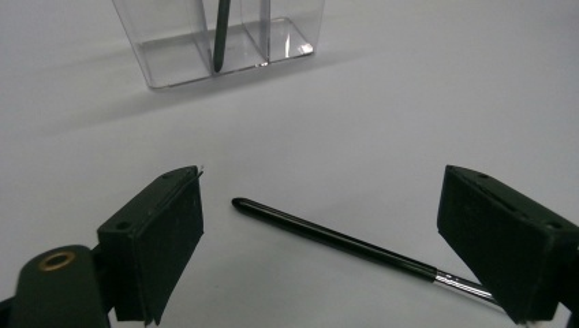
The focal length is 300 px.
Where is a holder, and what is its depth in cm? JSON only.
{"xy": [170, 25], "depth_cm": 16.6}
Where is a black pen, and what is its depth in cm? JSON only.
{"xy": [250, 208], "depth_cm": 14.8}
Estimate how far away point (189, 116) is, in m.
0.185
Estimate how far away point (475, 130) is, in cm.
19.5
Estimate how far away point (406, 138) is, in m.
0.187
